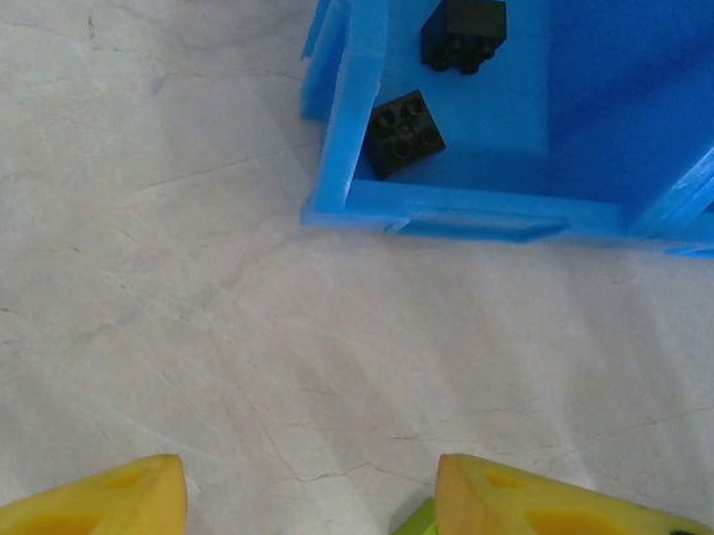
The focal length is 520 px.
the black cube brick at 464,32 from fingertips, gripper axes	right: 7.5 cm; up: 7.4 cm; forward: 20.4 cm
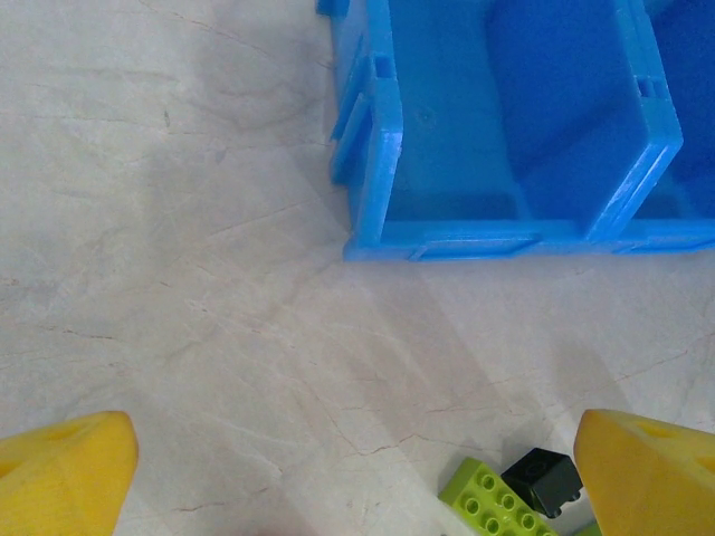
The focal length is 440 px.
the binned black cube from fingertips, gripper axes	right: 11.0 cm; down: 14.3 cm; forward: 10.2 cm
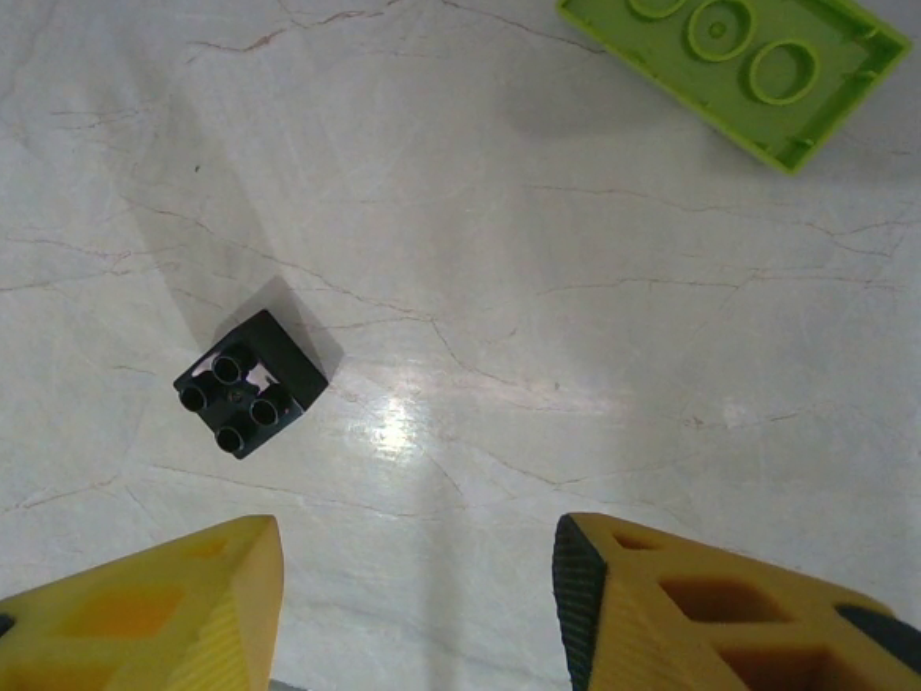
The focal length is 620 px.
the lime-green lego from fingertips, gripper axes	right: 6.4 cm; up: 7.2 cm; forward: 8.0 cm
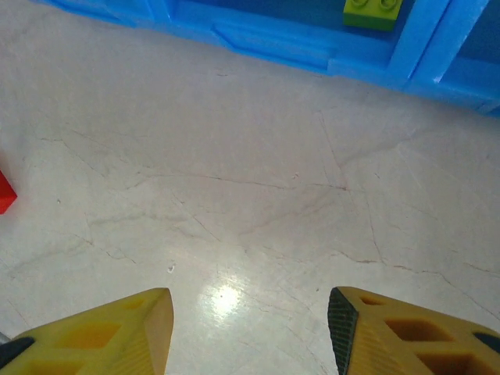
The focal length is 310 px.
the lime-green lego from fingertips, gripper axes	right: 7.6 cm; up: 8.5 cm; forward: 14.1 cm
